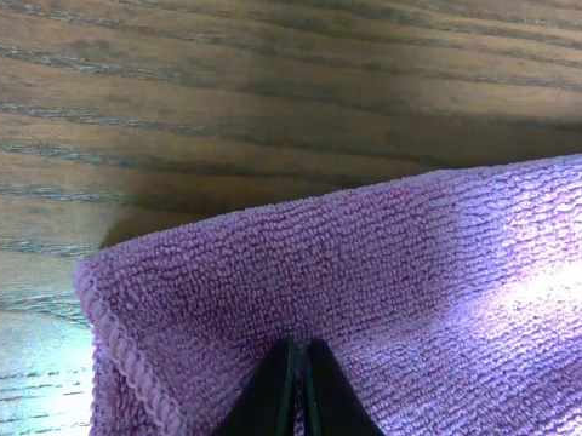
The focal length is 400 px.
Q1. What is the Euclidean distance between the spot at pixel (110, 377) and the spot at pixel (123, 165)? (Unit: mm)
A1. Around 51 mm, point to point.

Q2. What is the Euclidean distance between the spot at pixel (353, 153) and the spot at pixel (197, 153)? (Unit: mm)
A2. Around 43 mm, point to point.

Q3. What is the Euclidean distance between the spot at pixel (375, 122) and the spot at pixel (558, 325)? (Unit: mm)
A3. Around 81 mm, point to point.

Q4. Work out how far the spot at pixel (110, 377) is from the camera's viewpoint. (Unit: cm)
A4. The camera is 9.1 cm from the spot at pixel (110, 377).

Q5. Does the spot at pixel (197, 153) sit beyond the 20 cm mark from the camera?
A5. nope

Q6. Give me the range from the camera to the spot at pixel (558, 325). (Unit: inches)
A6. Roughly 4.5 in from the viewpoint.

